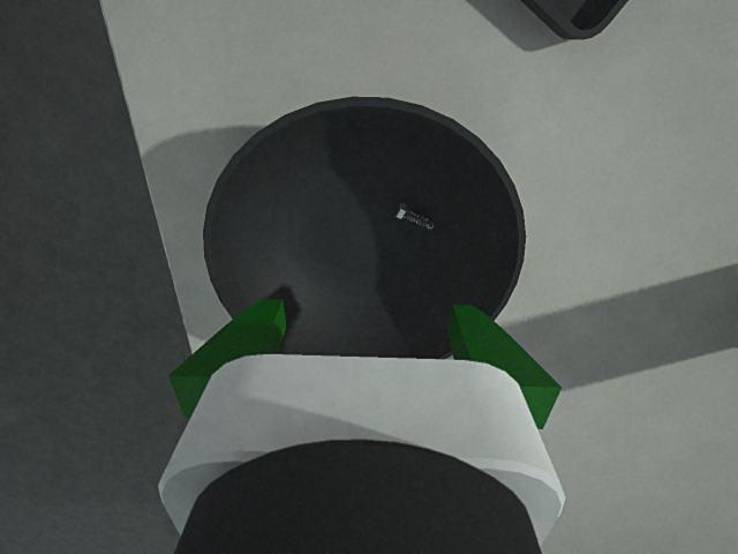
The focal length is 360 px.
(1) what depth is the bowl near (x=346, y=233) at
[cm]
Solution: 20.0
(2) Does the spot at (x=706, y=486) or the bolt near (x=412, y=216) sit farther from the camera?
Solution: spot at (x=706, y=486)
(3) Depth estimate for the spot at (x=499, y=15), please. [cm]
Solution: 15.1
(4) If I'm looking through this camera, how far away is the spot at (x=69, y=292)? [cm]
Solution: 117.9
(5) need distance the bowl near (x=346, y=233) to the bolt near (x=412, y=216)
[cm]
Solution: 3.8
